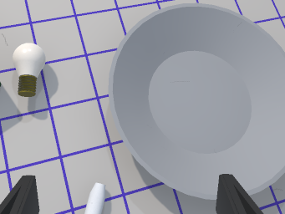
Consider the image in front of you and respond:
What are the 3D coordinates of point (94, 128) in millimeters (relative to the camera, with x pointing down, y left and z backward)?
(15, 34, -249)

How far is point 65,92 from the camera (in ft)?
0.828

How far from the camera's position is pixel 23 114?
0.242 m

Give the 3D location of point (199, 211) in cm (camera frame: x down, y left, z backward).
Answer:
(7.0, -3.8, -24.9)

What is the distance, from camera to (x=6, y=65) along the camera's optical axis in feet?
0.816

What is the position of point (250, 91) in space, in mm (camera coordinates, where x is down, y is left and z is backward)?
(-12, -82, -278)

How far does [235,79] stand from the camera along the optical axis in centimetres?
27.9

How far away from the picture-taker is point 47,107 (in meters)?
0.247

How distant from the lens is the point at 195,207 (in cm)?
24.9

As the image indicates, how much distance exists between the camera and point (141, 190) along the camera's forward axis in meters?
0.245

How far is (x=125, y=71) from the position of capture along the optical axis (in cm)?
24.8

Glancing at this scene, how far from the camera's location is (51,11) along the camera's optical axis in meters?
0.268
